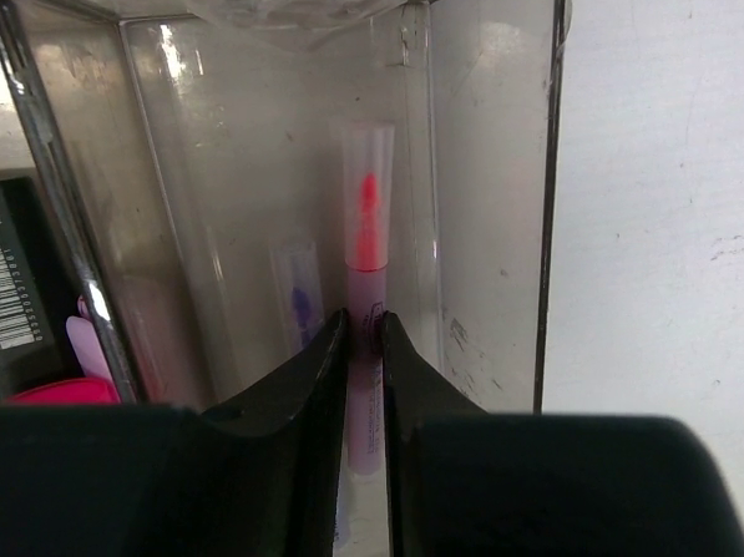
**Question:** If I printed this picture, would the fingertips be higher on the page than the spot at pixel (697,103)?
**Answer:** No

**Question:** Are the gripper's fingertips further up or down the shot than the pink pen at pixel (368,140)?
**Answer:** Down

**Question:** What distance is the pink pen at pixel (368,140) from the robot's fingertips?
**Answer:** Around 54mm

